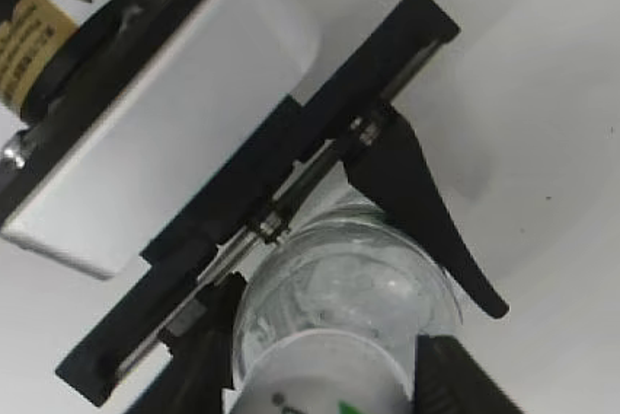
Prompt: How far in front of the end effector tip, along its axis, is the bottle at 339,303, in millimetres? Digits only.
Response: 39

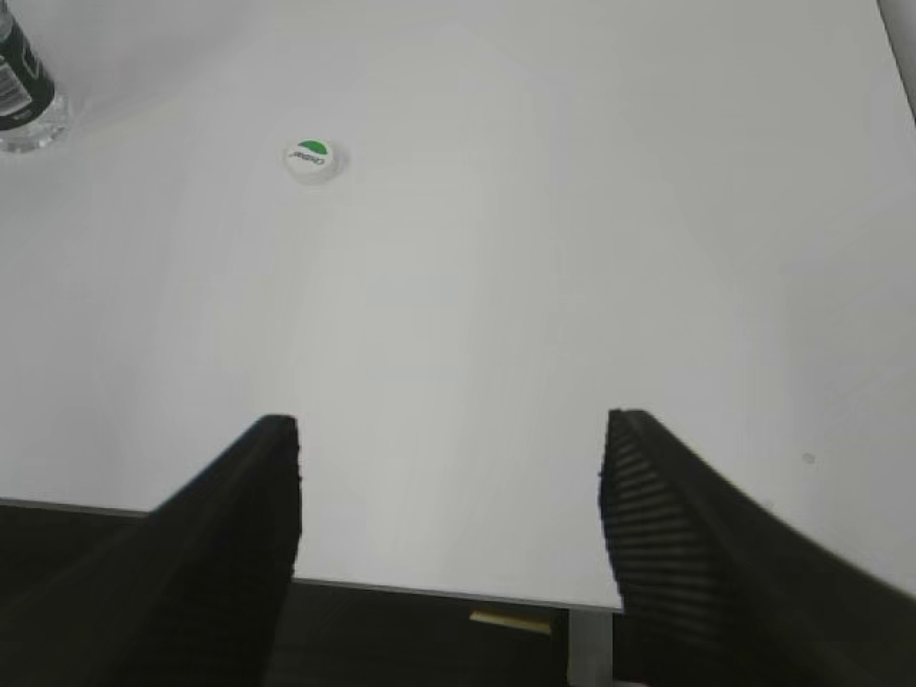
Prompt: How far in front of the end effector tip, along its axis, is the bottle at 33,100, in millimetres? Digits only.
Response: 366

